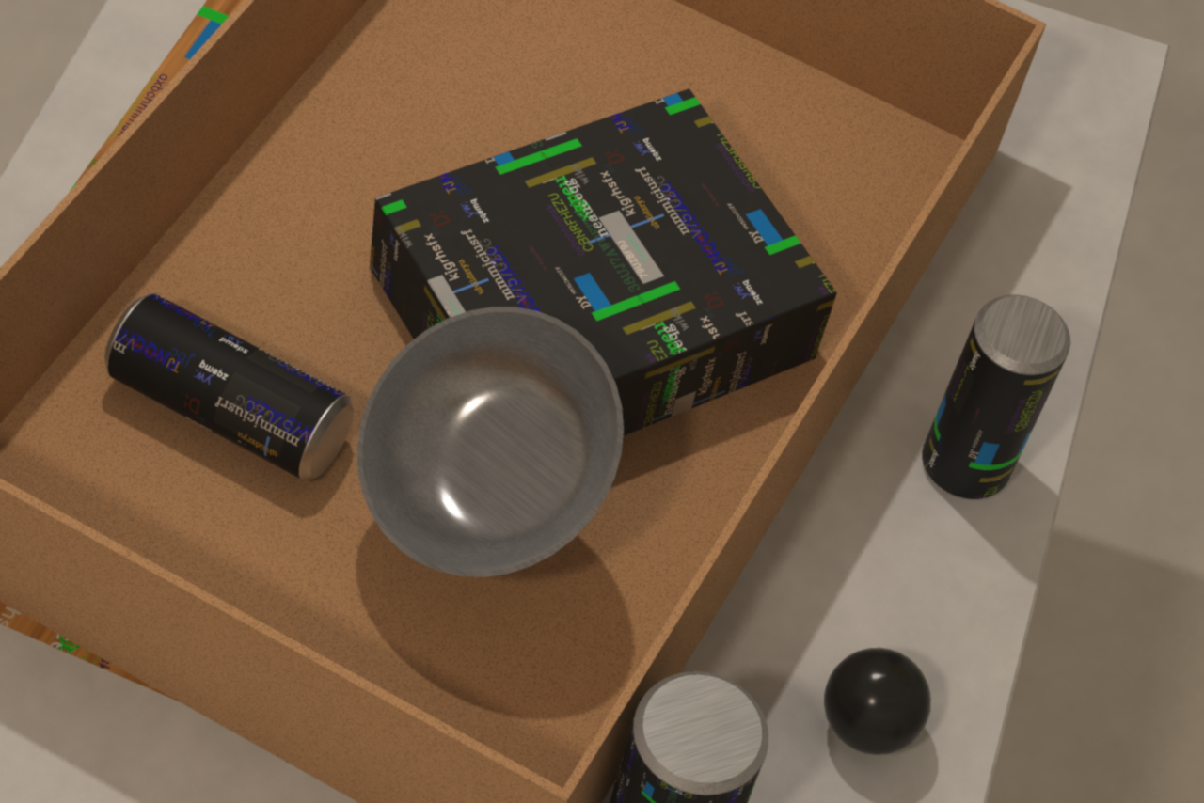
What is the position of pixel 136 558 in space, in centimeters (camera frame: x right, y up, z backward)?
(-22.6, -7.6, -124.0)

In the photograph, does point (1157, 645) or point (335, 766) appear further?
point (1157, 645)

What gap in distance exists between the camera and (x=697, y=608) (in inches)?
51.53

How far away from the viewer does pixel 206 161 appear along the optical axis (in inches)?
59.29

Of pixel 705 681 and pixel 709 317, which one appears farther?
pixel 709 317

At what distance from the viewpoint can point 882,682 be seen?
52.23 inches

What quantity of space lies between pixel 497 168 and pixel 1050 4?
4.086ft

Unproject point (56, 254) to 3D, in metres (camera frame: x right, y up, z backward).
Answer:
(-0.294, 0.079, -1.373)

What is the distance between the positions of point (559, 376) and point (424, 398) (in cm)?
7.5

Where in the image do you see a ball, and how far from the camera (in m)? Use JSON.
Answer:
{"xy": [877, 700], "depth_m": 1.324}

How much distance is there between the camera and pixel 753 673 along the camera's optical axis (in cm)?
138.5

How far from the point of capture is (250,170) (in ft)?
5.036

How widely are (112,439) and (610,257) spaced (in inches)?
11.71

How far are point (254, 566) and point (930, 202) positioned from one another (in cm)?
42.7

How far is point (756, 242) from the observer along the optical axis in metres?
1.466

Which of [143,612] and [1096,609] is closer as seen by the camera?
[143,612]

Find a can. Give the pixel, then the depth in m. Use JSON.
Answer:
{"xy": [229, 386], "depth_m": 1.385}

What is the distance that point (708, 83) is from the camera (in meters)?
1.622

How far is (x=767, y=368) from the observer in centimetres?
148.3
